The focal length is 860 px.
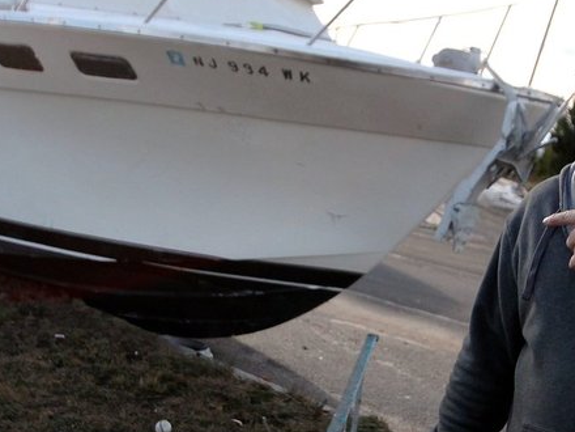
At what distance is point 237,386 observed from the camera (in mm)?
4890

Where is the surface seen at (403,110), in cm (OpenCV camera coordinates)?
(68, -62, 504)

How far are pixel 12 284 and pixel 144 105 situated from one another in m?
2.31

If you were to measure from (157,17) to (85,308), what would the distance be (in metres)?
2.16

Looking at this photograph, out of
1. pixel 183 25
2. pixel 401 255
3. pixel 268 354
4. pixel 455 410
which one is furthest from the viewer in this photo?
pixel 401 255

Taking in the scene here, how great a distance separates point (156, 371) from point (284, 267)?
1.10 meters

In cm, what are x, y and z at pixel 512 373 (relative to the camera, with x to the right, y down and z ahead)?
(51, 35, 192)

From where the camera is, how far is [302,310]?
588 centimetres

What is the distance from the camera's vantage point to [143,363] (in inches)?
203

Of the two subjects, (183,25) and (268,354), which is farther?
(268,354)

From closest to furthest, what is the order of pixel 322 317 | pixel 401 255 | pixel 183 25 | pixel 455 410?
pixel 455 410
pixel 183 25
pixel 322 317
pixel 401 255

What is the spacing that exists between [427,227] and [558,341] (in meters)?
14.2

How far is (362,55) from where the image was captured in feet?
17.0

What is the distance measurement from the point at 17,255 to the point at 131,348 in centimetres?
135

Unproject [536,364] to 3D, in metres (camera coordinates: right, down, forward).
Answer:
(0.48, 0.29, 1.65)

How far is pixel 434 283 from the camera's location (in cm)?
1039

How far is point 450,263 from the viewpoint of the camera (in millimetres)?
12371

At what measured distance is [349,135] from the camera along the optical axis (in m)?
5.10

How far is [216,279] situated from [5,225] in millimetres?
1694

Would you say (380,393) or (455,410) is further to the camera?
(380,393)

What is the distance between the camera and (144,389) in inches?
183

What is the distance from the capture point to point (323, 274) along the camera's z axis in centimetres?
561
